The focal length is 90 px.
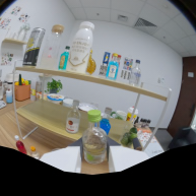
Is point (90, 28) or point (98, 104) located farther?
point (98, 104)

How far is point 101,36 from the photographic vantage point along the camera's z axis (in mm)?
1735

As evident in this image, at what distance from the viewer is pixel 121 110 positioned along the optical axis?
2.10 m

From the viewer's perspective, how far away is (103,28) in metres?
1.67

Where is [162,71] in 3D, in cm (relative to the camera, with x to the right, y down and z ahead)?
(170.2, -67.0, 179.8)

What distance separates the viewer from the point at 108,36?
171.7 centimetres

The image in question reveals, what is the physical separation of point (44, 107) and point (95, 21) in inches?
93.49

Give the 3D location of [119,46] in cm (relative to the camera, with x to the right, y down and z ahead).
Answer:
(51.2, -119.1, 176.2)

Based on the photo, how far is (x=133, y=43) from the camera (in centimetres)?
171.0

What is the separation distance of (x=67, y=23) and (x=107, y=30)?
96.7 centimetres

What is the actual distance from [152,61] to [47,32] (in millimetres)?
2364

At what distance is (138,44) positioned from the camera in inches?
67.03

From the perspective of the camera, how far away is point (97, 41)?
176.7cm

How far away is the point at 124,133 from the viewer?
240 millimetres

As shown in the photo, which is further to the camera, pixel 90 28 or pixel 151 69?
pixel 151 69

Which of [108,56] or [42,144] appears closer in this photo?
[42,144]

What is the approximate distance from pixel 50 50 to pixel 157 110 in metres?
2.62
